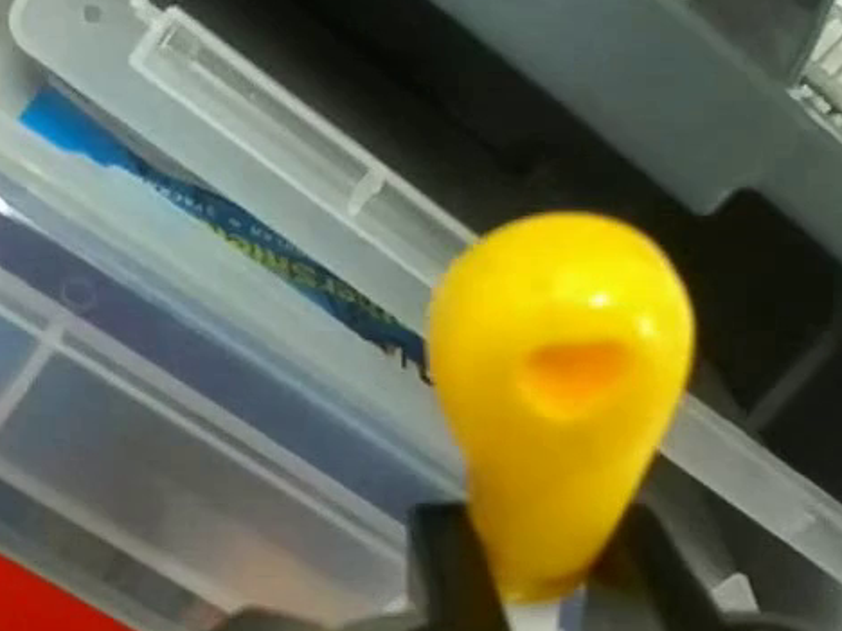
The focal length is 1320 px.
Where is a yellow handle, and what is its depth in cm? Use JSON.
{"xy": [558, 313], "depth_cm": 13.9}
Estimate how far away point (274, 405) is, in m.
0.242
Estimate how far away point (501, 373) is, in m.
0.144
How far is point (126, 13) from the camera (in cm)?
26.5
